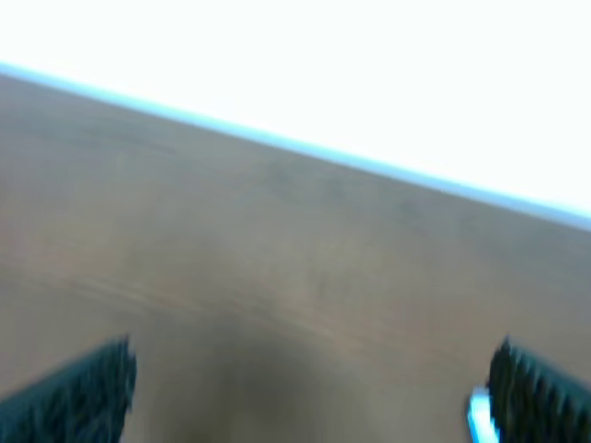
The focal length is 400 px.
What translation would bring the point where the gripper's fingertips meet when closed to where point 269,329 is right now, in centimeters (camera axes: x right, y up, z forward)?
(-2.9, -7.0, 29.2)

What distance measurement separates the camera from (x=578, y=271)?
0.578 meters

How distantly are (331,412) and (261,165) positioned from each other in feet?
1.207

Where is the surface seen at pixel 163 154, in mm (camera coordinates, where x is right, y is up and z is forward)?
(-183, 93, 565)

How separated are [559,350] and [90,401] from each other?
20.47 inches

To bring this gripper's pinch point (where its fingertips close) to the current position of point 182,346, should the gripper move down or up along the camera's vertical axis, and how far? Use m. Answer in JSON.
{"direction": "down", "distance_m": 0.076}

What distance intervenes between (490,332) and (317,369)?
0.218 meters

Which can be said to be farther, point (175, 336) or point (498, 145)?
point (498, 145)

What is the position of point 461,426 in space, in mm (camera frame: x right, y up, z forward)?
(150, -185, 352)

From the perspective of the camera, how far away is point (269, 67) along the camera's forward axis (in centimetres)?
56.8

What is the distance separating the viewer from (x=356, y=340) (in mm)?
399

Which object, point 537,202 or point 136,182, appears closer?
point 136,182

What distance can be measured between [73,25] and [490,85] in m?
0.591

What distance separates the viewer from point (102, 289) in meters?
0.381

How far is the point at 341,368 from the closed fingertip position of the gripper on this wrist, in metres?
0.298

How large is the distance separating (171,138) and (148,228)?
0.196 m

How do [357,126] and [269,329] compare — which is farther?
[357,126]

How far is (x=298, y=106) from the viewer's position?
1.964 ft

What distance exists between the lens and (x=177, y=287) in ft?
1.319

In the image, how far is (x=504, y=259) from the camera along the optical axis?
1.827 feet

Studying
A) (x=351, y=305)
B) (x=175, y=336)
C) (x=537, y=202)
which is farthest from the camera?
(x=537, y=202)

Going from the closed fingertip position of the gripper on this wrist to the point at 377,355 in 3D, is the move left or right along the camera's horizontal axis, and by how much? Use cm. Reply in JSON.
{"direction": "right", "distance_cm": 7.7}

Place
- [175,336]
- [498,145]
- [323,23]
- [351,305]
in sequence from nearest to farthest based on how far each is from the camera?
[175,336] < [351,305] < [323,23] < [498,145]

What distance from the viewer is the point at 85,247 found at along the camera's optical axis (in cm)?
41.3

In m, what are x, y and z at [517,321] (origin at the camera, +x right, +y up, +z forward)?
(0.269, -0.121, 0.468)

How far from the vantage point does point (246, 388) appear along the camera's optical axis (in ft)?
1.113

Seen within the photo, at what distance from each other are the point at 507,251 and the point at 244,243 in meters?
0.388
